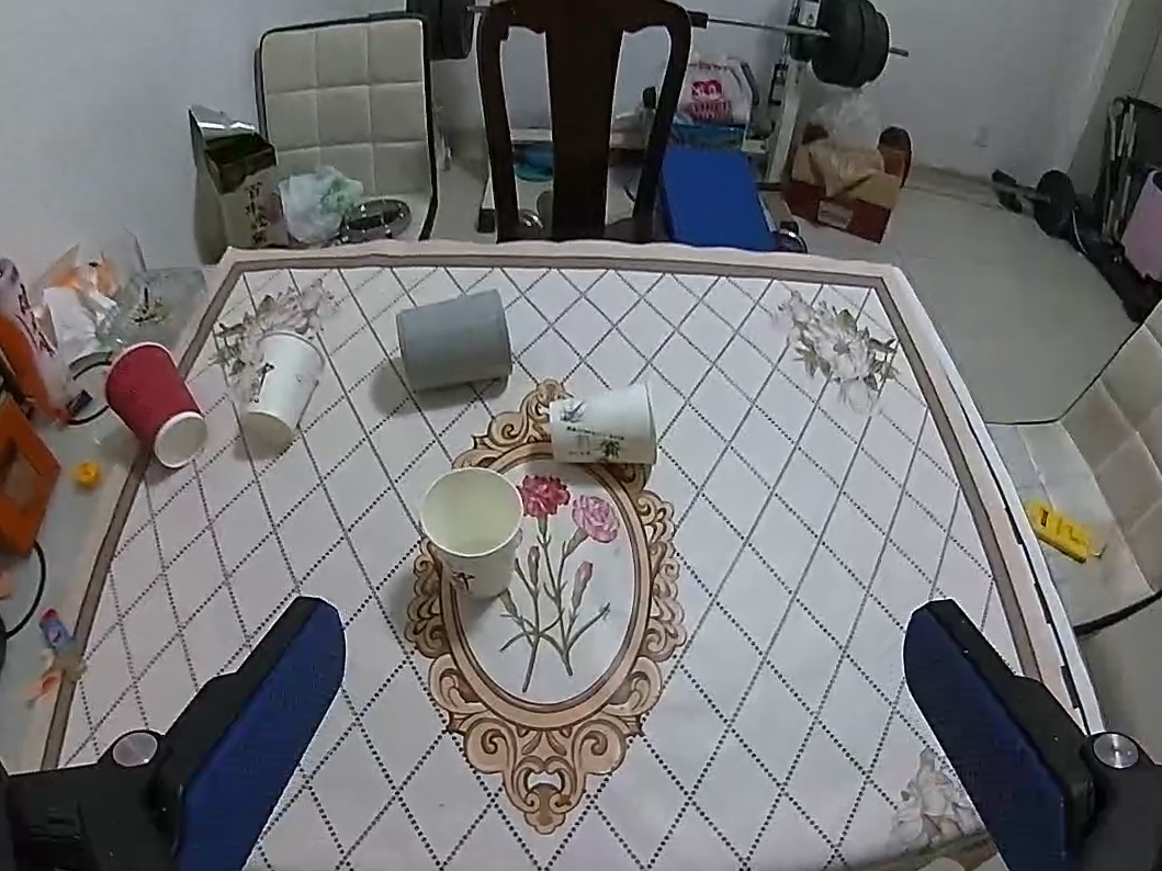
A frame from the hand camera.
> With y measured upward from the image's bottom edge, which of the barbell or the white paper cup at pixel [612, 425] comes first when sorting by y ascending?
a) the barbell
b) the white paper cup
b
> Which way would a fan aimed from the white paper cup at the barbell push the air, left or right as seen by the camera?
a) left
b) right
b
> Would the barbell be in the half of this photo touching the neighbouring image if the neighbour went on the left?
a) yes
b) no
b
